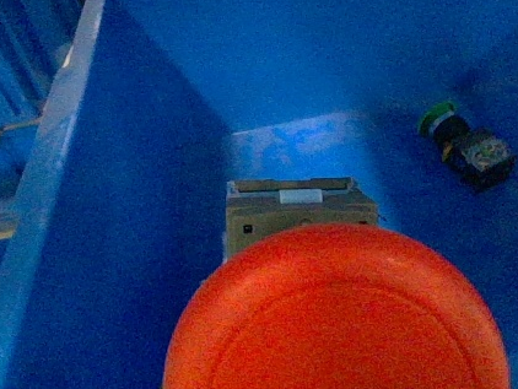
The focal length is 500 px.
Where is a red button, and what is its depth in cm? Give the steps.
Position in the image: (334, 366)
Endpoints: (168, 349), (505, 349)
Apparent size = 505 − 168 = 337 px
Actual size ≈ 4.5 cm
Depth = focal length × actual size / apparent size = 500 × 4.5 / 337 = 6.7 cm
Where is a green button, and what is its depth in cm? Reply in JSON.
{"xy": [463, 145], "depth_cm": 38.1}
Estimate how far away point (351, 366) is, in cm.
6.3
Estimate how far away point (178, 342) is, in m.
0.07
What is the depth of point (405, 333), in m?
0.06
